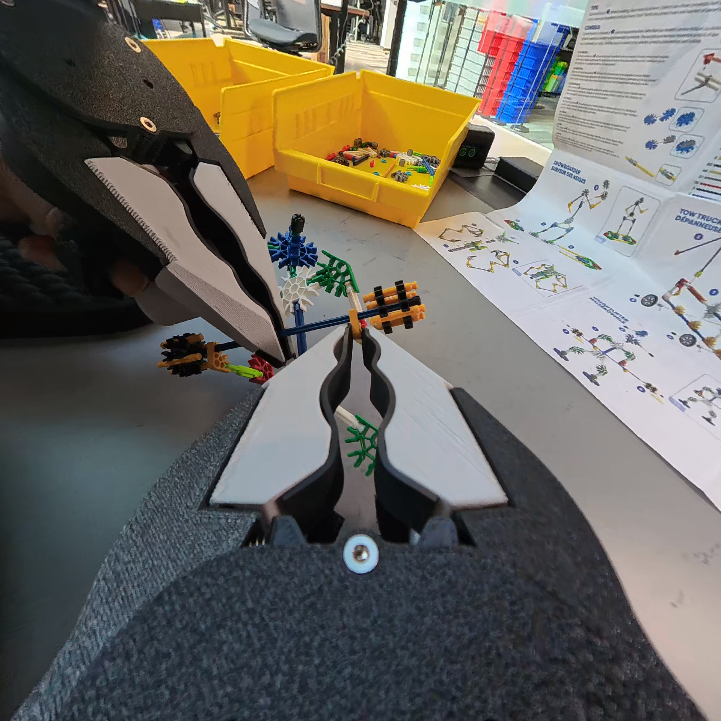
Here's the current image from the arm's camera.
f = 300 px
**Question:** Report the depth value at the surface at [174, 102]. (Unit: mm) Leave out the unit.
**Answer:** 140

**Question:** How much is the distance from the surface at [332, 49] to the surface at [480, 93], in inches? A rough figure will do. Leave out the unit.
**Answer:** 86

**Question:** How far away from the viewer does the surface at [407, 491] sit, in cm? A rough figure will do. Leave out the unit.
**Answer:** 7

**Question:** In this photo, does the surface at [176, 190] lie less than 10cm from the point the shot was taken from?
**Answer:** no

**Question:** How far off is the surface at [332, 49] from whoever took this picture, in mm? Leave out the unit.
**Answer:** 3264

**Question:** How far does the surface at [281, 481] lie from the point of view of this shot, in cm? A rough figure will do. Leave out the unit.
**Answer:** 7

